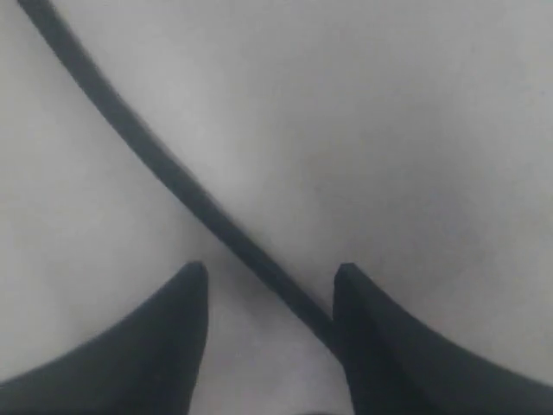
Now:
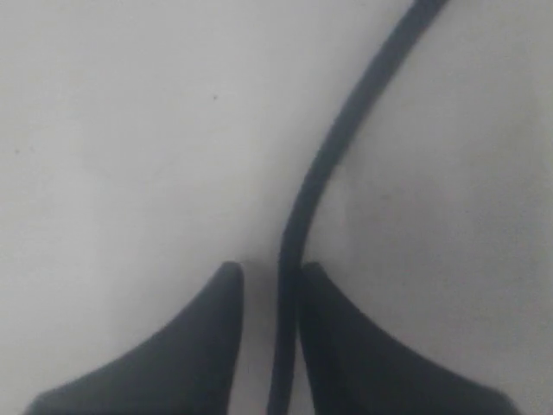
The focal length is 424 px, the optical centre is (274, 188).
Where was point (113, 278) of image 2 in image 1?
out of view
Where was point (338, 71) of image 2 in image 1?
out of view
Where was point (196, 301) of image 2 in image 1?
on the gripper
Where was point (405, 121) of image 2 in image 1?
out of view
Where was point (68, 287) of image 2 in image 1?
out of view
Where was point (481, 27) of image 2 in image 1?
out of view
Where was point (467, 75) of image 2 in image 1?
out of view
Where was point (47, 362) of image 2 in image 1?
out of view
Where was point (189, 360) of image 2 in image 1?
on the gripper
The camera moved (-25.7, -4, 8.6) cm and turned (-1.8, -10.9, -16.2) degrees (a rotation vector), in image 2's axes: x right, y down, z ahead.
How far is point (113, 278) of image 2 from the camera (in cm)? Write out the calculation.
Match in image 1: out of view, so can't triangulate
Estimated depth ≈ 13.9 cm
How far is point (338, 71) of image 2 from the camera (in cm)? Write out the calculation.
Match in image 1: out of view, so can't triangulate
Estimated depth ≈ 11.5 cm
